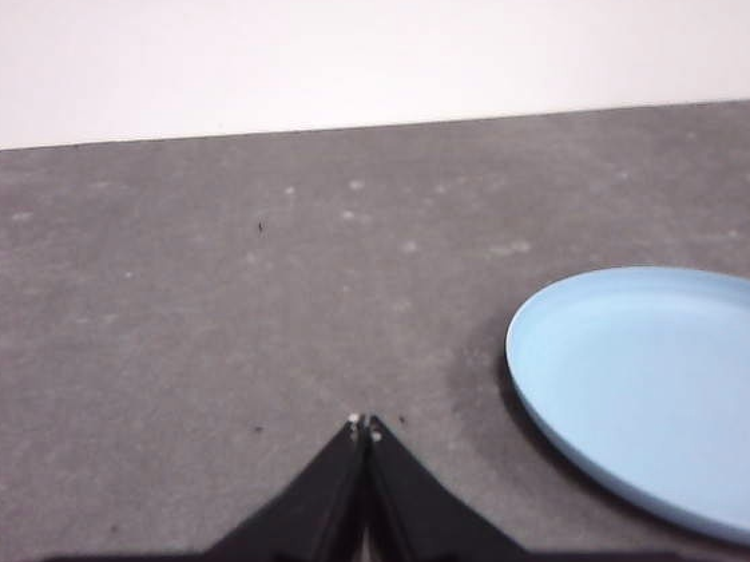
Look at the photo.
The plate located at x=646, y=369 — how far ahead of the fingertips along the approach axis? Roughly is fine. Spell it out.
eighteen centimetres

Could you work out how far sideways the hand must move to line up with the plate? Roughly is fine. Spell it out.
fifteen centimetres to the right

